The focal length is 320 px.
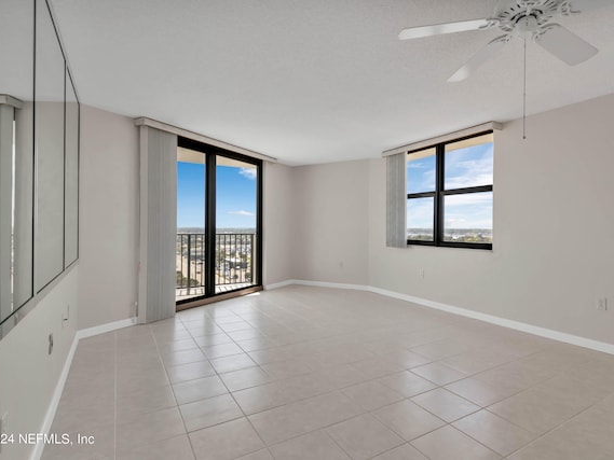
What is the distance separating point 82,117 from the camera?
3.45m

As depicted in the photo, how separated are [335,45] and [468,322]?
3.55 metres

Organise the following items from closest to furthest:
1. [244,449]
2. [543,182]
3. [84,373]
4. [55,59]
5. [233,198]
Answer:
1. [244,449]
2. [55,59]
3. [84,373]
4. [543,182]
5. [233,198]

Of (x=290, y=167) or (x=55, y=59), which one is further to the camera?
(x=290, y=167)

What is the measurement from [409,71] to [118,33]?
2.13 meters

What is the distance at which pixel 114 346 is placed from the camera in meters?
3.23

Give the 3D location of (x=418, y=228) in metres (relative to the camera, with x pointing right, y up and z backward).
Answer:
(1.81, 0.02, -5.15)

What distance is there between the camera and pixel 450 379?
8.24 ft

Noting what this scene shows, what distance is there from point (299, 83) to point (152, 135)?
7.07ft

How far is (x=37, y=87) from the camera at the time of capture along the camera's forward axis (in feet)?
5.53

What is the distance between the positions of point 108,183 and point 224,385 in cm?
260

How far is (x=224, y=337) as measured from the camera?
3.48 meters

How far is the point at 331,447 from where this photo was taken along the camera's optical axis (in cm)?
176

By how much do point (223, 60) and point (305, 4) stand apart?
904mm

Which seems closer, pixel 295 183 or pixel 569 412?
pixel 569 412

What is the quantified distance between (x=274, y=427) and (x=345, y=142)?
155 inches

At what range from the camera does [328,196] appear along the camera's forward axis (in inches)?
252

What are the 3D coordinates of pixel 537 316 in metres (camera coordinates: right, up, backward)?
(2.61, -0.97, -3.52)

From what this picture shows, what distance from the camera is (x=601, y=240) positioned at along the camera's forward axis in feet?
10.1

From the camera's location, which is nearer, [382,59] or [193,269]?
[382,59]

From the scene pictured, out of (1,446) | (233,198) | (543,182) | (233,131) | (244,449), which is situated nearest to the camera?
(1,446)

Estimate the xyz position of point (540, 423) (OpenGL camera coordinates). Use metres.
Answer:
(1.44, -1.19, -1.92)

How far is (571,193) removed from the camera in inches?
130
